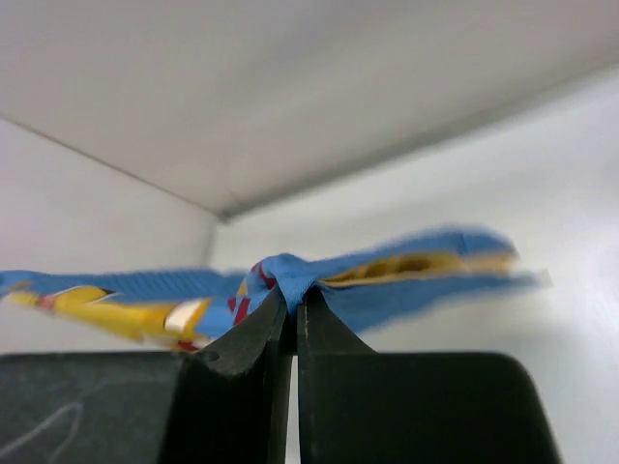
Estimate the camera's range to pixel x=368, y=214. Use cm. Digits only. -> 70.7
Tell me whether pixel x=492, y=20 is closer to the camera than pixel x=12, y=337. Answer yes or no. -> yes
What depth would a depth sensor at the camera report for pixel x=433, y=193? Use cm. Digits only. -> 63.0
Am I right that pixel x=123, y=211 is closer to the camera than pixel x=490, y=24, or not? Answer yes or no. -> no
From the camera, how far is pixel x=92, y=16? Use cm. Digits only. -> 50.1
